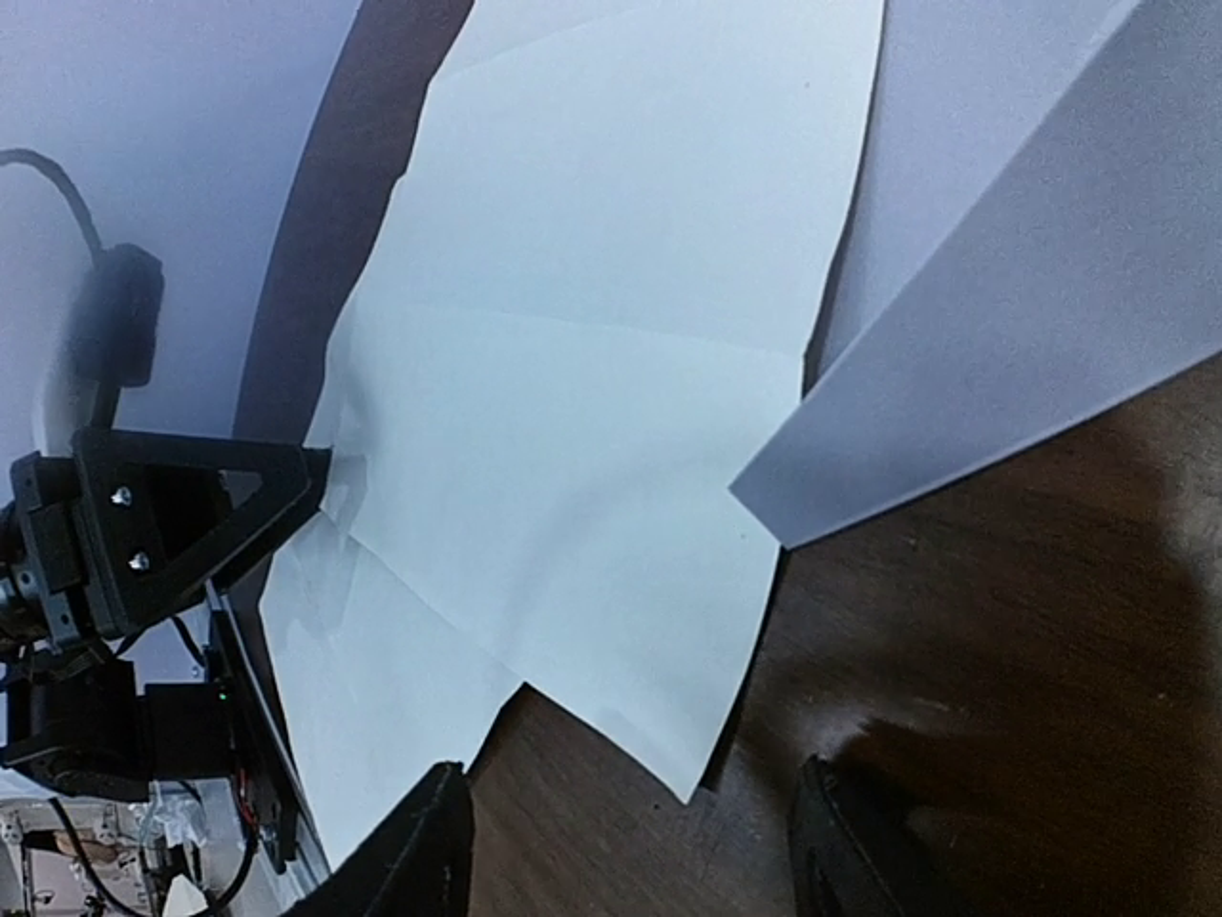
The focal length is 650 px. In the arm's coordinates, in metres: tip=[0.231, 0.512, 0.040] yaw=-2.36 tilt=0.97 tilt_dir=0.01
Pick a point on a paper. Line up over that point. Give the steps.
Paper: at (1072, 295)
Going straight down, the gripper lands at: (719, 770)
Error right in the picture ≈ 0.067 m
Error up in the picture ≈ 0.069 m
Picture right, in the arm's axes = (cos(yaw), sin(yaw)) = (cos(-2.36), sin(-2.36)) = (-0.710, -0.704)
Picture up, in the arm's axes = (-sin(yaw), cos(yaw)) = (0.704, -0.710)
Move = error right · picture right + error up · picture up = 0.067 · (-0.710, -0.704) + 0.069 · (0.704, -0.710) = (0.001, -0.096) m
Goal = tip + move = (0.231, 0.512) + (0.001, -0.096) = (0.232, 0.416) m
Length of the move = √(0.001² + (-0.096)²) = 0.096 m
Lined up to begin with (within 0.02 m)? 0.096 ≥ 0.02, so no
